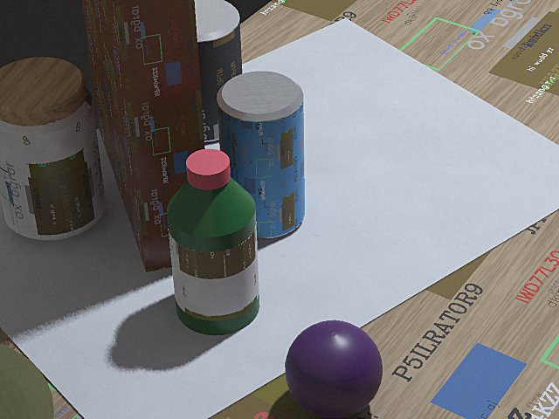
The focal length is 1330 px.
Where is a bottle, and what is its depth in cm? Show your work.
Location: (213, 248)
Edges: (169, 244), (255, 239)
Size in pixels = √((255 - 169)² + (244 - 239)²) = 86 px
Actual size ≈ 6.1 cm
Distance = focal length · actual size / size in pixels = 1330 · 6.1 / 86 = 94.3 cm
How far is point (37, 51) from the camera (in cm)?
302.7
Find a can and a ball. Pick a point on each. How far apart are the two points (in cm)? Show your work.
Can: at (265, 146), depth ≈ 100.2 cm
Ball: at (334, 369), depth ≈ 87.4 cm
Gap in the image plane ≈ 16.0 cm
Depth gap = 100.2 - 87.4 = 12.8 cm
Straight-line distance = √(gap in the image plane² + depth gap²) = √(16.0² + 12.8²) = 20.5 cm
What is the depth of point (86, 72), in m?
2.96
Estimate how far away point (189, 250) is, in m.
0.93
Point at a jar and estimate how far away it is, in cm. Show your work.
Location: (48, 150)
Edges: (34, 58), (58, 239)
Size in pixels = √((58 - 34)² + (239 - 58)²) = 183 px
Actual size ≈ 14.4 cm
Distance = focal length · actual size / size in pixels = 1330 · 14.4 / 183 = 104.7 cm
